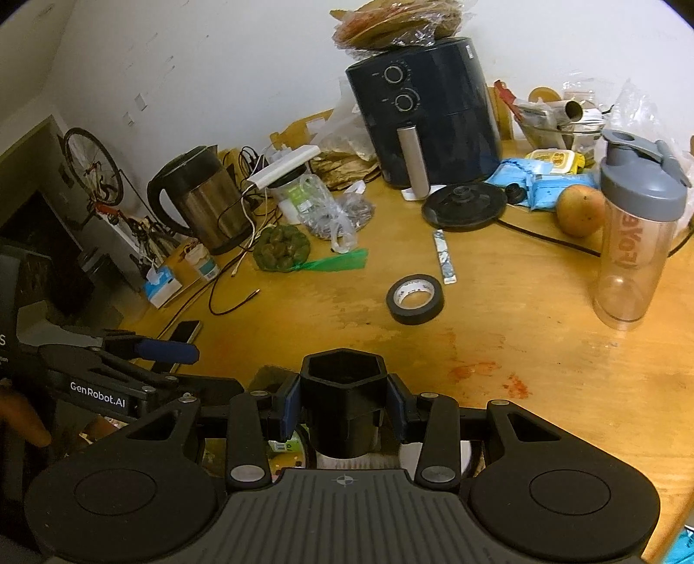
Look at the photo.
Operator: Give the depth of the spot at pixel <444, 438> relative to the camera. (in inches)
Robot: 2.6
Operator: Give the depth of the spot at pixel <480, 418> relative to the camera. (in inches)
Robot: 3.2
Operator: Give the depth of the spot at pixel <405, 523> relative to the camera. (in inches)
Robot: 1.5
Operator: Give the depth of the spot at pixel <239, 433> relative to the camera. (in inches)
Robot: 2.6
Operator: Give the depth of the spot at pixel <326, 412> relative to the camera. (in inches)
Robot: 4.5
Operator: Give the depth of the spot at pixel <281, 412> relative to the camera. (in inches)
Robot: 3.6
